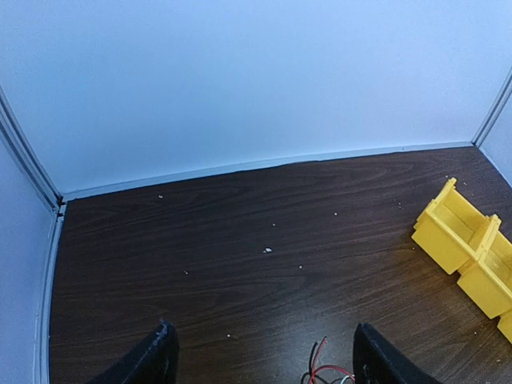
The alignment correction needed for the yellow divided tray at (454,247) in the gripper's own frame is 30.0 centimetres right and 12.6 centimetres down.
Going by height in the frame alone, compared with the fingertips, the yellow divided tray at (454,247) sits higher.
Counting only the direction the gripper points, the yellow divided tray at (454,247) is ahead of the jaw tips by 22.8 centimetres.
